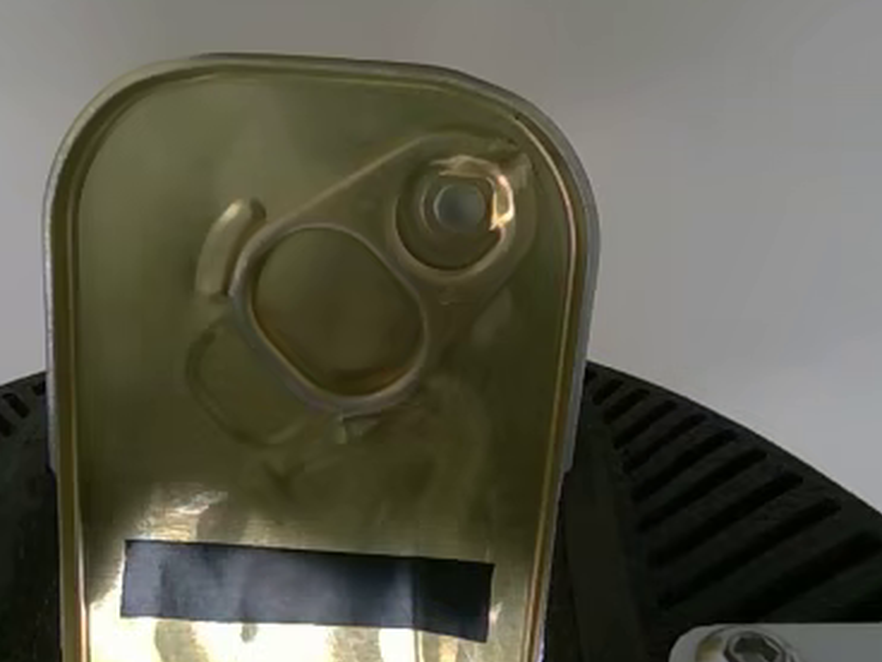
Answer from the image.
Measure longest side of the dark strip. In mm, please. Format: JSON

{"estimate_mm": 39}

